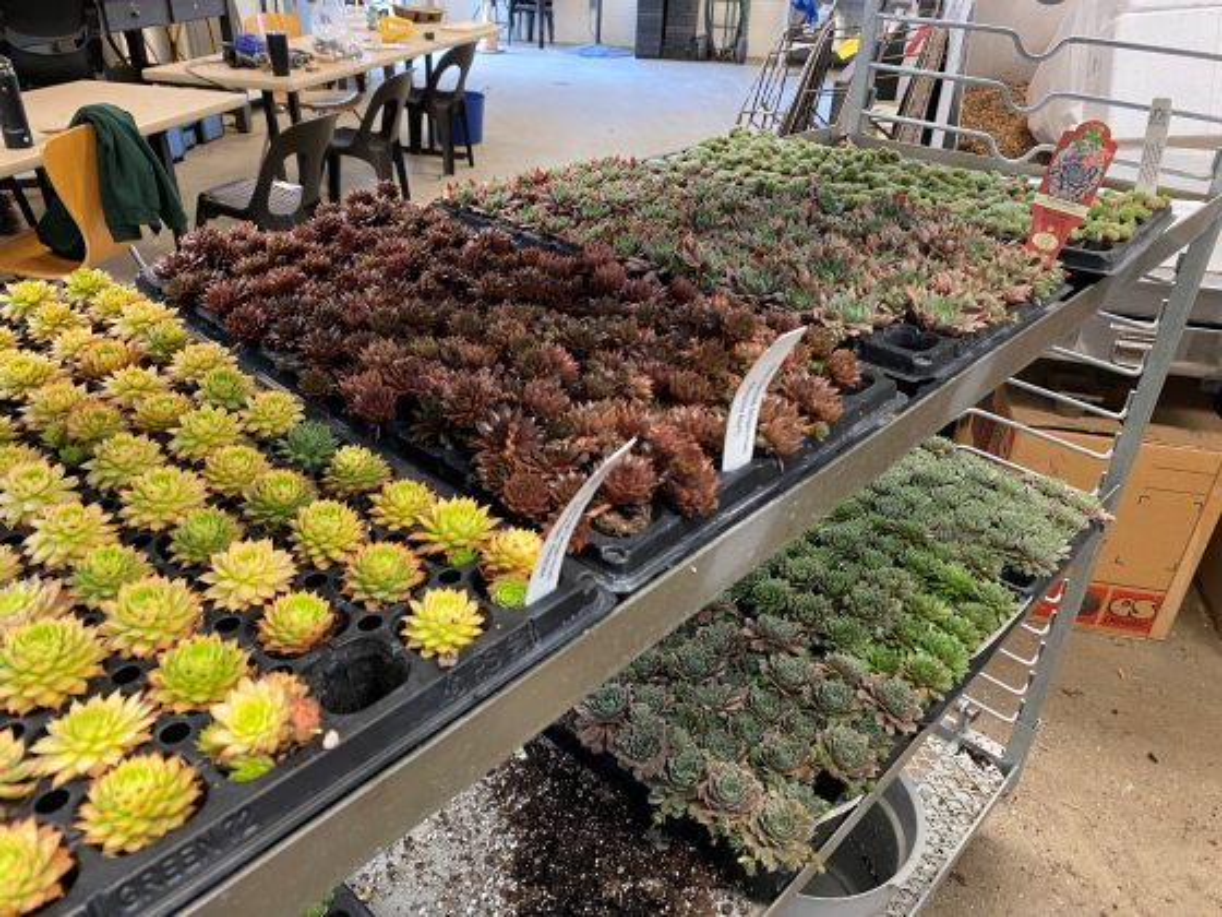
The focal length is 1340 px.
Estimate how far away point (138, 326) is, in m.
0.87
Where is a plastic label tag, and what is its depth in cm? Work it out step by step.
Pixel: (568, 527)
Edge pixels: (526, 603), (633, 437)
Size in pixels = √((633 − 526)² + (603 − 437)²) = 197 px
True size ≈ 9.3 cm
Depth = focal length × true size ÷ size in pixels = 1340 × 9.3 ÷ 197 = 63.3 cm
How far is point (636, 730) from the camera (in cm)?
90.5
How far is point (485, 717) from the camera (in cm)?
60.5
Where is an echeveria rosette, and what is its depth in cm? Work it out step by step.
Pixel: (138, 804)
Edge pixels: (81, 835), (195, 773)
Size in pixels = √((195 − 81)² + (835 − 773)²) = 130 px
True size ≈ 5.1 cm
Depth = focal length × true size ÷ size in pixels = 1340 × 5.1 ÷ 130 = 52.6 cm
